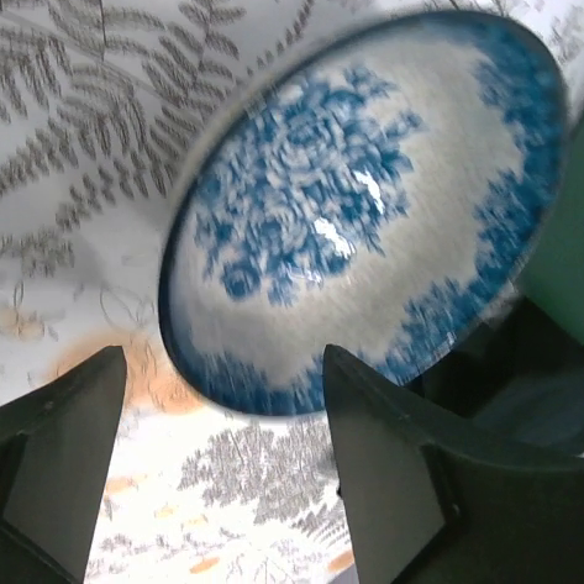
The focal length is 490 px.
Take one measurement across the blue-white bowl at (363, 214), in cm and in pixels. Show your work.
Actual span ≈ 11.3 cm
Edge pixels: (188, 382), (541, 43)
Span in pixels = √((541 - 188)² + (382 - 43)²) = 489 px
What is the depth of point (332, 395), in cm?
13.3
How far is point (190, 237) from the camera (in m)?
0.14
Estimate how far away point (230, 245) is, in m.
0.16
